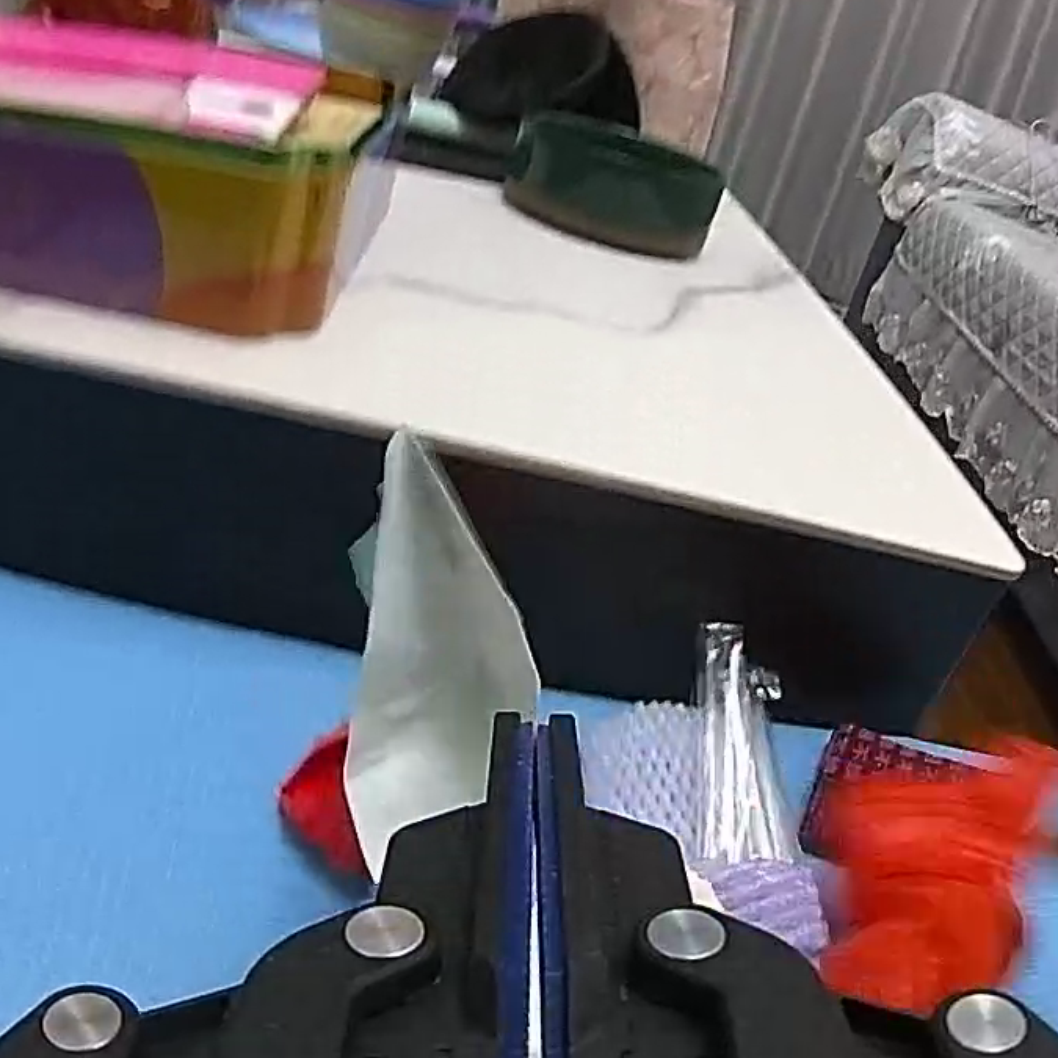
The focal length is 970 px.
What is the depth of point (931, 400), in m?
1.378
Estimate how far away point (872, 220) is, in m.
2.118
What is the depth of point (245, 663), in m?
0.338
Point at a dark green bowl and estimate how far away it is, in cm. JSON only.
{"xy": [601, 182], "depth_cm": 57.8}
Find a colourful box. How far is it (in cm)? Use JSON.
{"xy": [61, 160], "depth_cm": 29.7}
